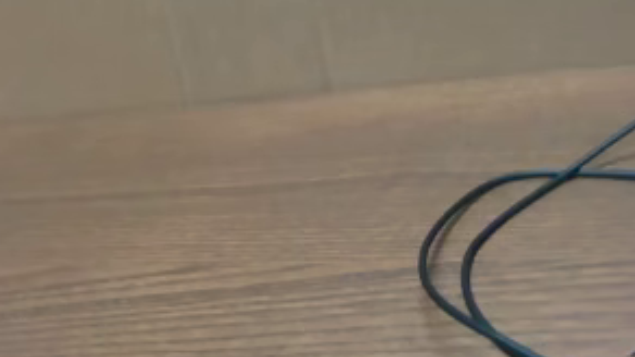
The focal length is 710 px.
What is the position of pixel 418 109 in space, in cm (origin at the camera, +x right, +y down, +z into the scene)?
(8.3, -5.7, 58.6)

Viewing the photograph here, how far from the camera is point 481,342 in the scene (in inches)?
13.91

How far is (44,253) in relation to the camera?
0.503 metres

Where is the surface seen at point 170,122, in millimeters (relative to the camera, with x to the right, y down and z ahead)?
(-140, -53, 666)

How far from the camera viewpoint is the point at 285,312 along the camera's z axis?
0.399 meters

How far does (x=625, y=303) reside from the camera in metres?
0.356

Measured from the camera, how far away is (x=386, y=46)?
625mm

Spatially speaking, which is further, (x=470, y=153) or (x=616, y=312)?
(x=470, y=153)

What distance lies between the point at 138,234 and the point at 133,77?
0.810ft

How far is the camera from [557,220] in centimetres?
42.2

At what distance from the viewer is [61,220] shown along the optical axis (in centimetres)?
54.0

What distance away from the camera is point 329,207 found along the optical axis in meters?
0.485

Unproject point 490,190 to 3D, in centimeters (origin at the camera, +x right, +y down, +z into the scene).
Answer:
(11.2, 0.7, 46.3)

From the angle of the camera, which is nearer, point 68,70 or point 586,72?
point 586,72

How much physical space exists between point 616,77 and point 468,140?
14.5cm

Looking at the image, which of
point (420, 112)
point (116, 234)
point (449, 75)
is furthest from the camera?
point (449, 75)

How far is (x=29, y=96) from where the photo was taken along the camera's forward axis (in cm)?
73.7

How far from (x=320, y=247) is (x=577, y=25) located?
0.302m

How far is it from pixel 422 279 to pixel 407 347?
0.160ft

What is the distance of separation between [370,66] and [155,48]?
8.31 inches

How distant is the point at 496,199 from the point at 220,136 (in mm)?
263

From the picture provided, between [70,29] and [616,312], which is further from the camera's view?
[70,29]

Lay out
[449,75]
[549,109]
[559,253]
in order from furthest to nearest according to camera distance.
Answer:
1. [449,75]
2. [549,109]
3. [559,253]
